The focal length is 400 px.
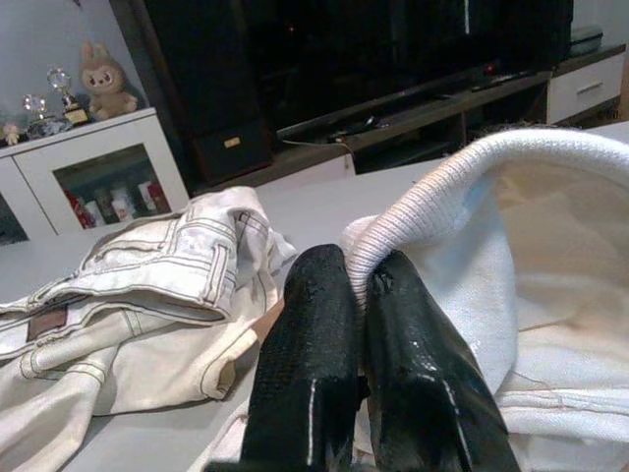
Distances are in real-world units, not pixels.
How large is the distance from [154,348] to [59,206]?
2.967 ft

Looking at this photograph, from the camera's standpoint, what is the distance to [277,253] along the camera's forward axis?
1.500 ft

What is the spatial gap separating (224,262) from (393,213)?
266mm

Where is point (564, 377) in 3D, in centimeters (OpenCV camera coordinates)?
(7.3, 4.2, 11.5)

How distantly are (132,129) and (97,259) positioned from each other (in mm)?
807

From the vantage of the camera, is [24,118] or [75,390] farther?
[24,118]

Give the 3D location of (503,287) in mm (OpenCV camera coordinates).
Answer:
(51, 14, 107)

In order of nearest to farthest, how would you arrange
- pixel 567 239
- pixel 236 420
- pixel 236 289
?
pixel 567 239
pixel 236 420
pixel 236 289

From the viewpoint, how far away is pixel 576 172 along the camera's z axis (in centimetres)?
8.2

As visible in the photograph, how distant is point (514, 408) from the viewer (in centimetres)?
11.5

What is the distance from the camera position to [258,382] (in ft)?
0.209

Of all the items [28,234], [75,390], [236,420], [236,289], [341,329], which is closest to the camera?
[341,329]

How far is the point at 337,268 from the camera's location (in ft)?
0.254

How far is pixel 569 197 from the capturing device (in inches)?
3.63

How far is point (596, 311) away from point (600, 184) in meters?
0.048

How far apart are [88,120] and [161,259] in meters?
1.174

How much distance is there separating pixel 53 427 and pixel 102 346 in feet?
0.203

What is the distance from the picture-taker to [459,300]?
0.107 meters

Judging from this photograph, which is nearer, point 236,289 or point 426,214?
point 426,214

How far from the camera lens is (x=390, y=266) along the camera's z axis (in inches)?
3.01

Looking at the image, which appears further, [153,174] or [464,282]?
[153,174]

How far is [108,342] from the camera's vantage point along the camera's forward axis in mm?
318

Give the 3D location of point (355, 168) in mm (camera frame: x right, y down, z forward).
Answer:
(137, -239, 1430)
